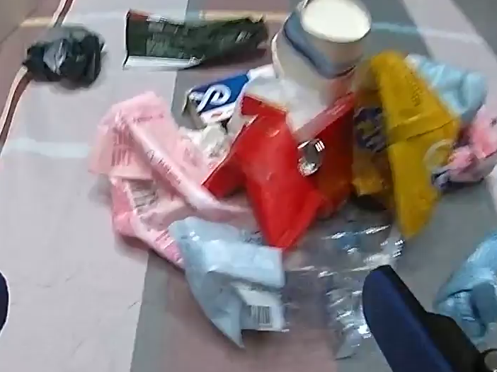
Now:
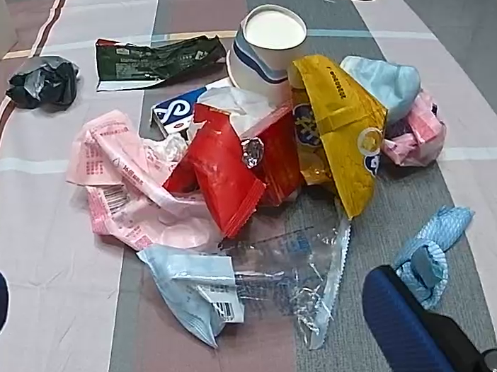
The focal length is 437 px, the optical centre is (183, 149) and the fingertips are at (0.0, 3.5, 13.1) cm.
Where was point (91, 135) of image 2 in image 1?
[122, 120]
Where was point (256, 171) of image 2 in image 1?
[312, 179]
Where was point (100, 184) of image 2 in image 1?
[127, 176]
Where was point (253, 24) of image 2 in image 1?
[312, 10]
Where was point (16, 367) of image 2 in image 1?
out of view
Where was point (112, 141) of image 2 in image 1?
[146, 129]
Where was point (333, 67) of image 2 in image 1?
[412, 66]
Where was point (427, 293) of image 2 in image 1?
[480, 328]
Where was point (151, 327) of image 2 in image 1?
[177, 347]
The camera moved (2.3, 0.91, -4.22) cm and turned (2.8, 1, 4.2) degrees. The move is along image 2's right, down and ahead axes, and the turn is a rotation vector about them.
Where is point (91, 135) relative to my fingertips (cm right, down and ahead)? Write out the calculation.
Match in image 1: (122, 120)
Lens distortion: small
Corrected for the turn = (122, 120) rotated by (-2.8, -1, -4.2) degrees = (113, 146)
Disparity in x = 113 - 91 = 22 px
Pixels from centre = 113 - 183 = -70 px
Depth = (focal length · move right - pixels from centre · move ahead) / disparity = (437 · 2.3 - (-70) · (-4.22)) / 22 = (1005.1 - 295.4) / 22 = 709.7 / 22 = 32.3 cm
Right of the camera = (x - centre x) · depth / focal length = (91 - 183) · 32.3 / 437 = -6.8 cm
Down from the camera = (y - centre y) · depth / focal length = (135 - 149) · 32.3 / 437 = -1.0 cm
From the fingertips = (right, down, depth) - fingertips = (-6.8, -1.0, 32.3) - (0.0, 3.5, 13.1) = (-6.8, -4.5, 19.2) cm
Would closing now pinch that exact spot? no
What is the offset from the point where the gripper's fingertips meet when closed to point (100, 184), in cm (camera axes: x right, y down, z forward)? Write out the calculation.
Match in image 1: (127, 176)
Lens distortion: small
Corrected for the turn = (127, 176) rotated by (-2.8, -1, -4.2) degrees = (122, 202)
Disparity in x = 122 - 100 = 22 px
Pixels from centre = 122 - 183 = -61 px
Depth = (focal length · move right - pixels from centre · move ahead) / disparity = (437 · 2.3 - (-61) · (-4.22)) / 22 = (1005.1 - 257.42) / 22 = 747.68 / 22 = 34.0 cm
Right of the camera = (x - centre x) · depth / focal length = (100 - 183) · 34.0 / 437 = -6.5 cm
Down from the camera = (y - centre y) · depth / focal length = (184 - 149) · 34.0 / 437 = 2.7 cm
From the fingertips = (right, down, depth) - fingertips = (-6.5, 2.7, 34.0) - (0.0, 3.5, 13.1) = (-6.5, -0.8, 20.9) cm
Would closing now pinch that exact spot? no
